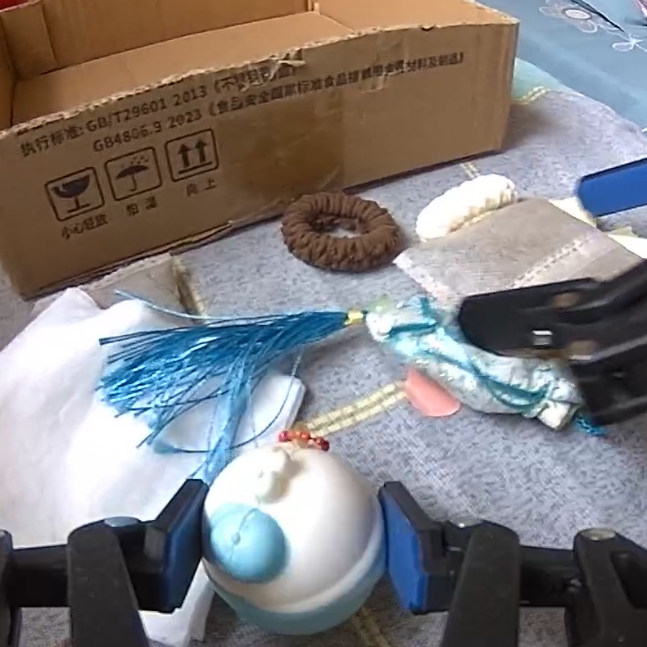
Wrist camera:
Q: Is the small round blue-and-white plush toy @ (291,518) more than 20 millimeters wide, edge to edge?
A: yes
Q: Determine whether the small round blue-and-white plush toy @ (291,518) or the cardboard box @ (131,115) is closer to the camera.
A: It looks like the small round blue-and-white plush toy is nearer.
